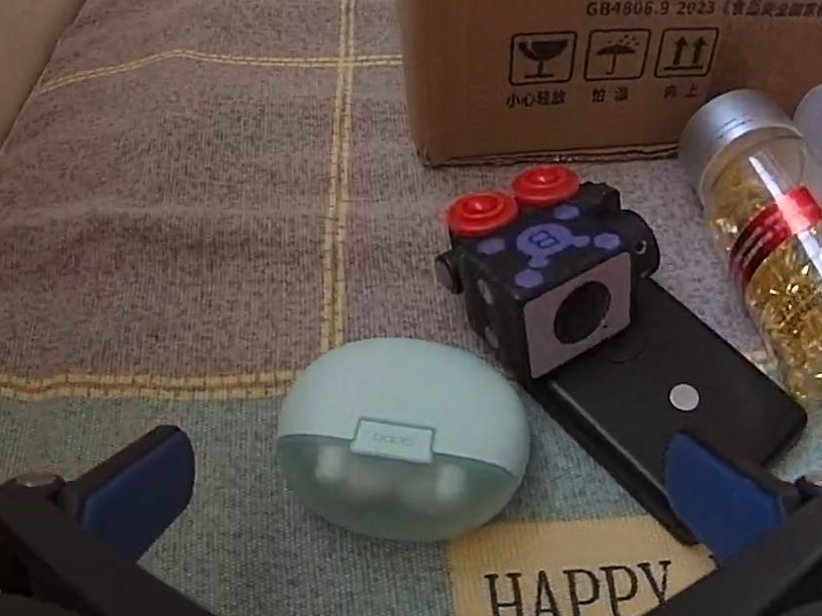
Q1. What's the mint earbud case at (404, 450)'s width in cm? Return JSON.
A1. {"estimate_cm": 5.8}

